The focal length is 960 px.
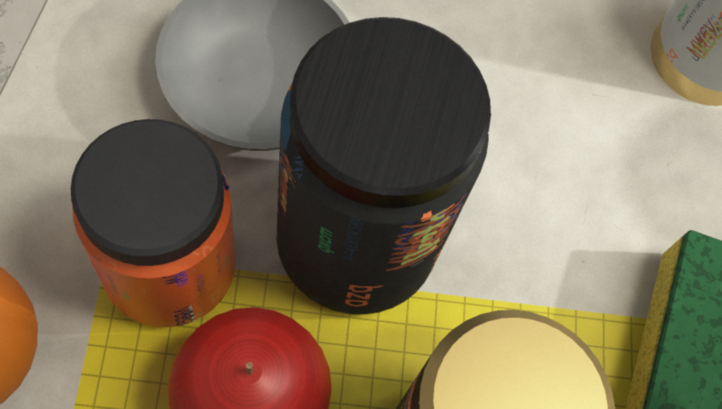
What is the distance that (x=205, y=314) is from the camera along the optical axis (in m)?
0.435

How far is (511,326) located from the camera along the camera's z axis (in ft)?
1.064

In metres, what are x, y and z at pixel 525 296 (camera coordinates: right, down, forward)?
(0.079, 0.044, 0.459)

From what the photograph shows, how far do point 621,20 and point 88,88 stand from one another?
0.286 meters

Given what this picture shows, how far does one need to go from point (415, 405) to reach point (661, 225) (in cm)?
21.3

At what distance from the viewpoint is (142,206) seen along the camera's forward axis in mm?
357

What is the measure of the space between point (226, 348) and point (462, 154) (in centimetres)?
12.3

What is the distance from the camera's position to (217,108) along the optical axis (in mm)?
478

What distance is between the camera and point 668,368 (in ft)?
1.371

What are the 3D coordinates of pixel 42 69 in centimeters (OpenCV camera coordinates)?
(-16.0, -6.8, 48.2)

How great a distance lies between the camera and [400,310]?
1.479 ft

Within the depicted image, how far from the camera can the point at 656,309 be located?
1.472ft

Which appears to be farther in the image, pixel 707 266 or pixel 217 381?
pixel 707 266

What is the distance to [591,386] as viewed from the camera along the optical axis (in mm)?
319

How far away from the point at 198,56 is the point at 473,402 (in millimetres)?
252

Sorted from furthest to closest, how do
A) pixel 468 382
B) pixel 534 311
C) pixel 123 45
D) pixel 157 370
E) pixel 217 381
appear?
1. pixel 123 45
2. pixel 534 311
3. pixel 157 370
4. pixel 217 381
5. pixel 468 382

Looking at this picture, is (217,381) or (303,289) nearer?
(217,381)
